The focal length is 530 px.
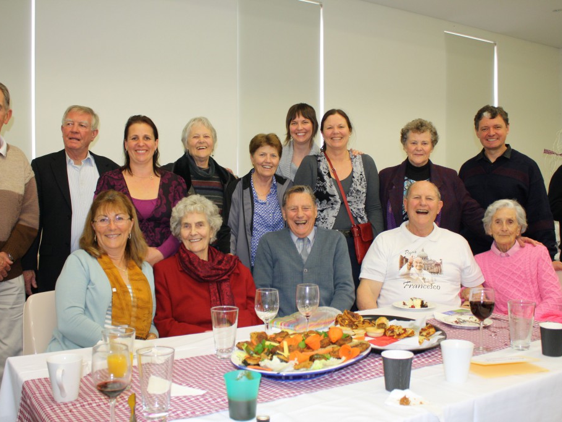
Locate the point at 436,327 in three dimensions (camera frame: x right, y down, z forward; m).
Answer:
(0.60, 0.45, 2.05)

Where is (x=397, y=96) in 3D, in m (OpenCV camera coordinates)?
(1.40, -1.37, 6.40)

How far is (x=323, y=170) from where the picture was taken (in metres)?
3.42

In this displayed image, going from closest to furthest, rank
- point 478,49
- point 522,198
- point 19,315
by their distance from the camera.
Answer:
point 19,315 → point 522,198 → point 478,49

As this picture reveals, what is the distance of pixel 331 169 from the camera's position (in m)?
3.44

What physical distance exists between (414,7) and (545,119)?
10.3 feet

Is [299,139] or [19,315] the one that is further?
[299,139]

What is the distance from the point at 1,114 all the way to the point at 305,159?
1.81 m

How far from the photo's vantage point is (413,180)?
3.47 meters

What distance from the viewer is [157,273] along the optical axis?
2487 millimetres

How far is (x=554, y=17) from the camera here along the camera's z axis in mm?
6765

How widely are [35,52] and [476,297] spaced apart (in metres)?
3.89

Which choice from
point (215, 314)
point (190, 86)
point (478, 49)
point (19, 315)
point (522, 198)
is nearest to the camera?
point (215, 314)

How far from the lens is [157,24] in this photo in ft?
15.5

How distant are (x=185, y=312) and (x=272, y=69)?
3573 millimetres

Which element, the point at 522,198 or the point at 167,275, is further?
the point at 522,198

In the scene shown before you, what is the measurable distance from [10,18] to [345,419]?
13.6ft

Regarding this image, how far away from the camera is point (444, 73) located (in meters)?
6.82

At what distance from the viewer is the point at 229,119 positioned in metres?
5.14

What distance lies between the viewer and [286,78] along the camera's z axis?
5530 mm

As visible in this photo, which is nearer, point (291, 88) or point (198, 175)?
point (198, 175)

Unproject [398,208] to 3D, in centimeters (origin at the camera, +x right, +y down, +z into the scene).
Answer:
(76, -1, 343)

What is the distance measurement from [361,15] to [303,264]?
4162mm
